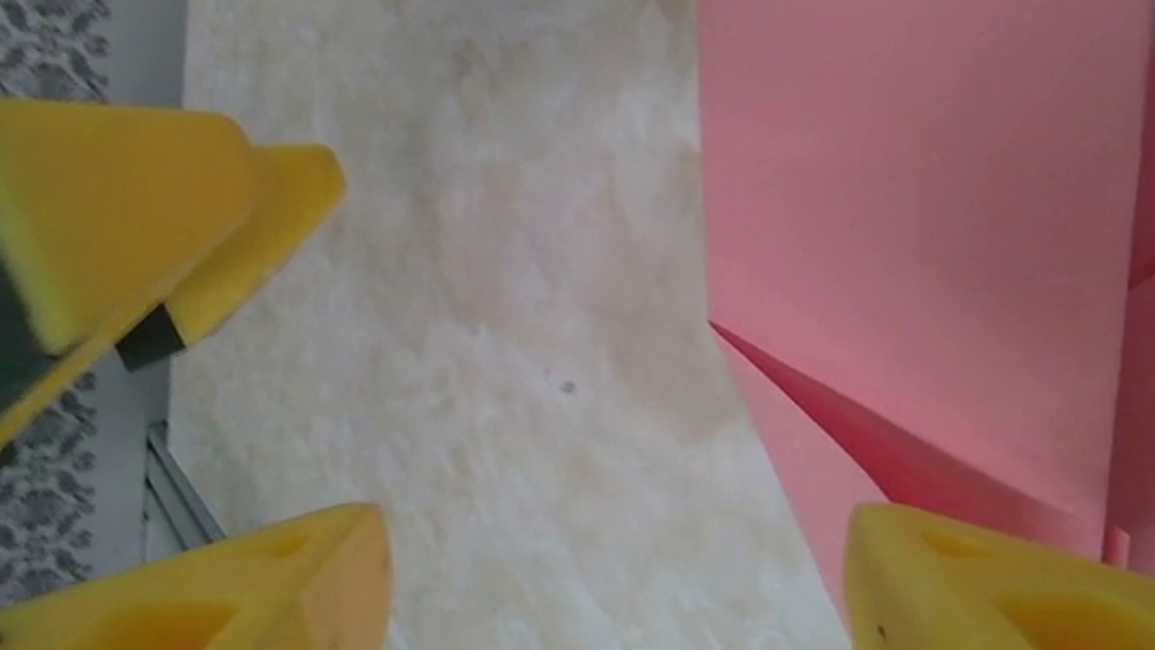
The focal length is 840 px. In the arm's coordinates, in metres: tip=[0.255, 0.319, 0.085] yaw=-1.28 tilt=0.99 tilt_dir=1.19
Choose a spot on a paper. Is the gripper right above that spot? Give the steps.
Paper: at (931, 134)
Spot straight below the gripper: (933, 466)
Error right in the image ≈ 0.005 m
Error up in the image ≈ 0.054 m
Image right, in the arm's axes = (cos(yaw), sin(yaw)) = (cos(-1.28), sin(-1.28)) = (0.287, -0.958)
Image up, in the arm's axes = (-sin(yaw), cos(yaw)) = (0.958, 0.287)
Move = error right × image right + error up × image up = 0.005 × (0.287, -0.958) + 0.054 × (0.958, 0.287) = (0.053, 0.011) m
Goal = tip + move = (0.255, 0.319) + (0.053, 0.011) = (0.308, 0.330) m
Length of the move = √(0.053² + 0.011²) = 0.054 m
Lined up (within 0.02 m)? 0.054 ≥ 0.02, so no
